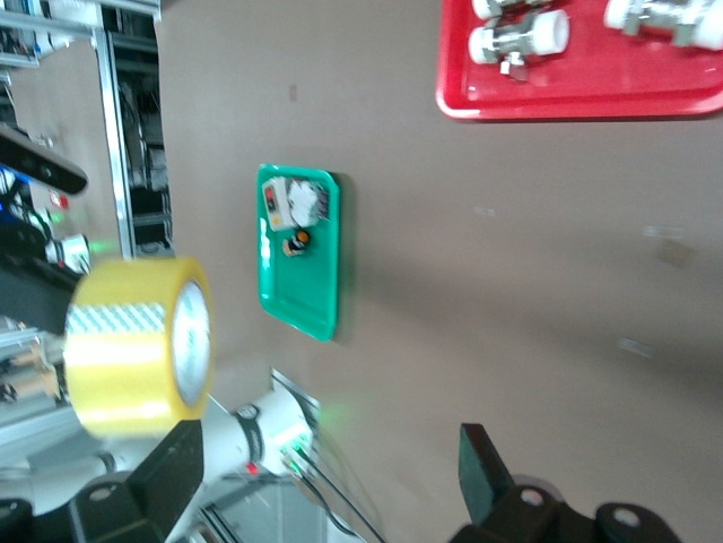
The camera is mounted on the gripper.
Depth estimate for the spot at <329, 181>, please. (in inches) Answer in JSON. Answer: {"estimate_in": 30.7}
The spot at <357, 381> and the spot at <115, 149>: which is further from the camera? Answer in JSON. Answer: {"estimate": "spot at <115, 149>"}
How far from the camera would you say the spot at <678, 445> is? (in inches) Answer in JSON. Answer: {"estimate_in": 18.7}
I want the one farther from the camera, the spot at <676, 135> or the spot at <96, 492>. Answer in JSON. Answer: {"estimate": "spot at <676, 135>"}
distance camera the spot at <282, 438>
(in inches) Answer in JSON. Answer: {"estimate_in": 38.3}
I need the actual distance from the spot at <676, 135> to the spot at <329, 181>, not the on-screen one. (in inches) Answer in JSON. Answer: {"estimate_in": 20.1}
